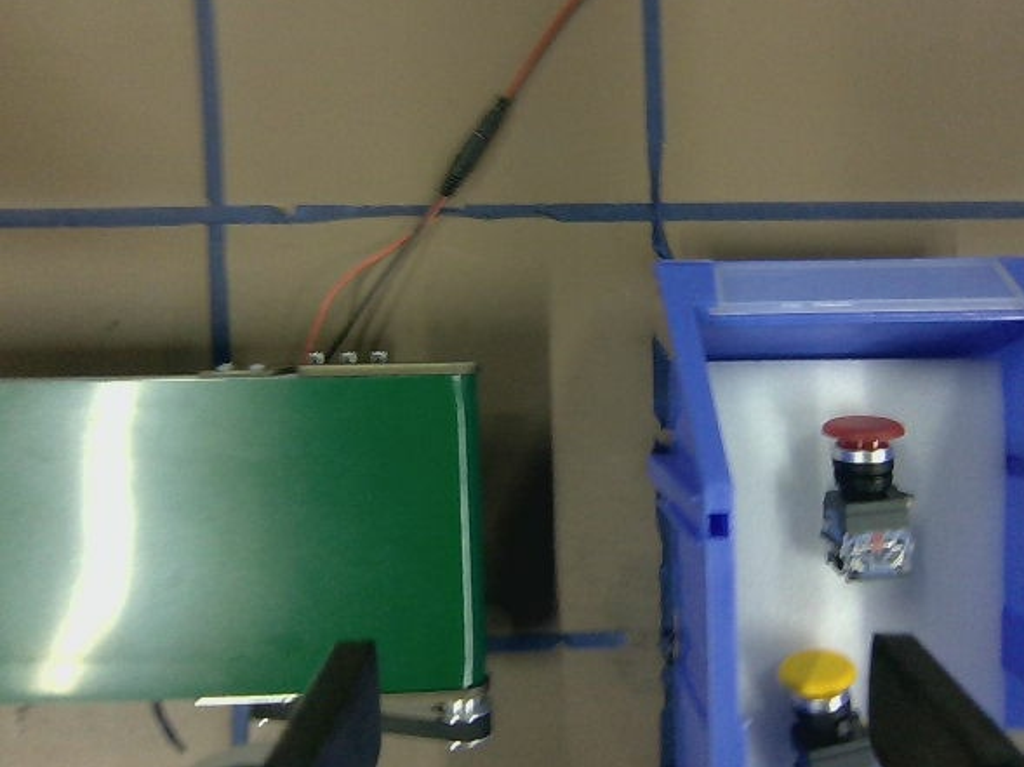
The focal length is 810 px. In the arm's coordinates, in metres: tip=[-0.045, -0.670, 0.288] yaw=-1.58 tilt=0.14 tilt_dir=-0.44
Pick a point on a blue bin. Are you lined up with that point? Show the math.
Blue bin: at (1010, 313)
Where the gripper would land: (554, 476)
Gap right in the image ≈ 0.217 m
Gap up in the image ≈ 0.081 m
Image right, in the arm's axes = (cos(yaw), sin(yaw)) = (cos(-1.58), sin(-1.58)) = (-0.009, -1.000)
Image up, in the arm's axes = (-sin(yaw), cos(yaw)) = (1.000, -0.009)
Move = gap right * image right + gap up * image up = 0.217 * (-0.009, -1.000) + 0.081 * (1.000, -0.009) = (0.079, -0.218) m
New position = tip + move = (-0.045, -0.670) + (0.079, -0.218) = (0.034, -0.888) m
Distance to move = sqrt(0.079^2 + (-0.218)^2) = 0.232 m
Lined up (within 0.02 m)? 0.232 >= 0.02, so no
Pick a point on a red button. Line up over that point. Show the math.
Red button: at (859, 430)
Where the gripper would land: (554, 476)
Gap right in the image ≈ 0.148 m
Gap up in the image ≈ 0.026 m
Image right, in the arm's axes = (cos(yaw), sin(yaw)) = (cos(-1.58), sin(-1.58)) = (-0.009, -1.000)
Image up, in the arm's axes = (-sin(yaw), cos(yaw)) = (1.000, -0.009)
Move = gap right * image right + gap up * image up = 0.148 * (-0.009, -1.000) + 0.026 * (1.000, -0.009) = (0.025, -0.148) m
New position = tip + move = (-0.045, -0.670) + (0.025, -0.148) = (-0.020, -0.818) m
Distance to move = sqrt(0.025^2 + (-0.148)^2) = 0.150 m
Already lined up (within 0.02 m)? 0.150 >= 0.02, so no
